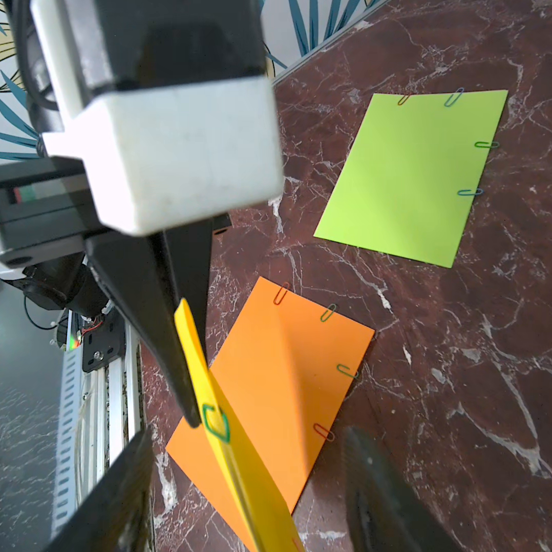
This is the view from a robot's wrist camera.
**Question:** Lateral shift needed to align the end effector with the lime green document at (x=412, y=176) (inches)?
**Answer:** right 7 in

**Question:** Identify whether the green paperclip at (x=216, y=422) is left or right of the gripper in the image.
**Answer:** left

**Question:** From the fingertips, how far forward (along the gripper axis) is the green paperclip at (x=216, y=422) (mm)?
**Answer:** approximately 16 mm

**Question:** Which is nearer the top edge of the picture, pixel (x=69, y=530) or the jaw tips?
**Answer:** the jaw tips

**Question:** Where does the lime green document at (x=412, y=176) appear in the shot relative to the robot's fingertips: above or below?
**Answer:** above

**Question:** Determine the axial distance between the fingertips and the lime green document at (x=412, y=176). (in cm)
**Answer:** approximately 32 cm

